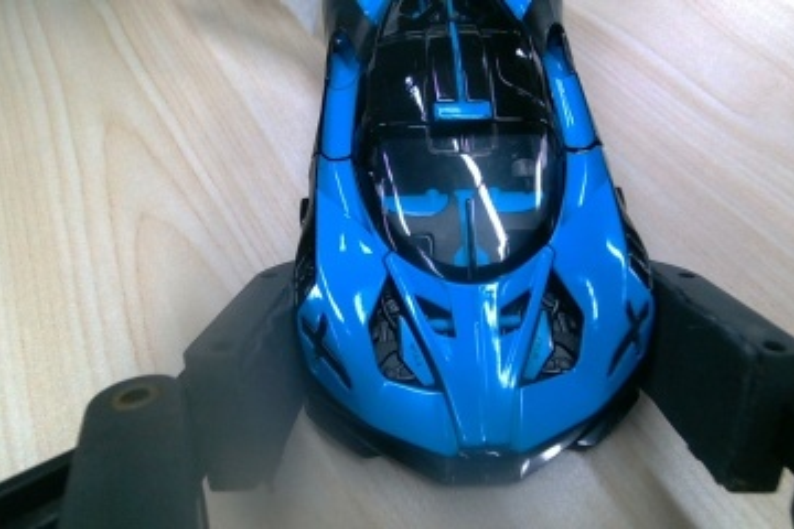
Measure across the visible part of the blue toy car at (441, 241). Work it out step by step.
True size ≈ 5.8 cm
Edges: (301, 241), (638, 241)
Apparent size = 638 - 301 = 337 px
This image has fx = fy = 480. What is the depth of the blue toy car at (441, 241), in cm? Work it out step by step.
Depth = focal length · true size / apparent size = 480 · 5.8 / 337 = 8.3 cm
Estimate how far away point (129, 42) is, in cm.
16.4
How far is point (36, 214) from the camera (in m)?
0.128
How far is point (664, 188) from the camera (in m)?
0.131
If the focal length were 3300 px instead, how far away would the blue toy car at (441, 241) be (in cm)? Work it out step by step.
Depth = focal length · true size / apparent size = 3300 · 5.8 / 337 = 56.8 cm
